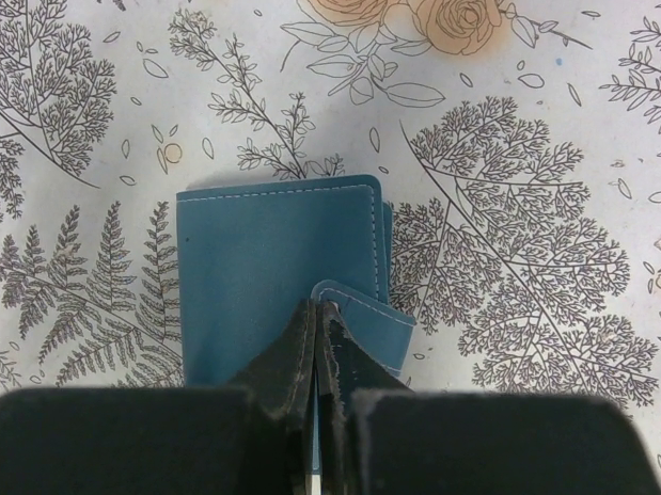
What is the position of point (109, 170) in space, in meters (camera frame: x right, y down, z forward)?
(-0.087, -0.030, 0.179)

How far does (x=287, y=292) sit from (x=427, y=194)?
61mm

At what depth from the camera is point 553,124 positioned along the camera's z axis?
0.16m

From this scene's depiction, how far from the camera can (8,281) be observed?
187 mm

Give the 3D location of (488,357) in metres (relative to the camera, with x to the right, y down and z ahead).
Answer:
(0.058, 0.041, 0.171)

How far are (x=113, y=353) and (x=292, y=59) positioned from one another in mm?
136

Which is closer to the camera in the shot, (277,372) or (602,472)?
(602,472)

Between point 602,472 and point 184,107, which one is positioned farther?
point 184,107

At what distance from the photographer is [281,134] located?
0.17m

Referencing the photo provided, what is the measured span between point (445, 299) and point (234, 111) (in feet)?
0.34

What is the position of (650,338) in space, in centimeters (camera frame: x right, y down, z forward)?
(11.4, 3.3, 16.5)

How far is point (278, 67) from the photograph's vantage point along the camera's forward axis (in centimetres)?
16.9

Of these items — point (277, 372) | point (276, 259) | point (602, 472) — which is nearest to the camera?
point (602, 472)

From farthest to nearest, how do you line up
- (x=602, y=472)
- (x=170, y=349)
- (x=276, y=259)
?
(x=170, y=349) > (x=276, y=259) > (x=602, y=472)

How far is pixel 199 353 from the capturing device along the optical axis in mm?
172

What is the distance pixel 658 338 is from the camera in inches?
6.49

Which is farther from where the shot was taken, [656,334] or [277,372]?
[656,334]

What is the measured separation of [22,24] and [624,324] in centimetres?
25.2

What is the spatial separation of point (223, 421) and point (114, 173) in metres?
0.17

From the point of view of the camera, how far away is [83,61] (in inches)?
6.91

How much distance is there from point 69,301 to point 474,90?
177mm

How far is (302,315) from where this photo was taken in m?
0.13

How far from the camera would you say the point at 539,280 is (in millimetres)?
167
